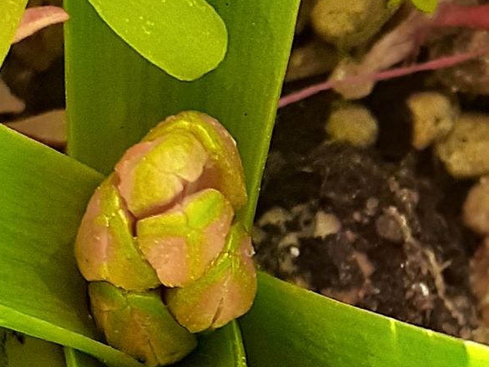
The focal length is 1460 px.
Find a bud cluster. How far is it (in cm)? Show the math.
Position in the image: (169, 242)
Endpoints: (145, 364), (193, 112)
Apparent span = √((193 - 145)² + (364 - 112)²) = 257 px
Physical span ≈ 3.0 cm
Distance from the camera = focal length × physical span / apparent span = 1460 × 3.0 / 257 = 17.0 cm
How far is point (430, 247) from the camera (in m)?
0.232
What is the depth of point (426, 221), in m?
0.233
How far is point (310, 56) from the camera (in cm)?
23.5
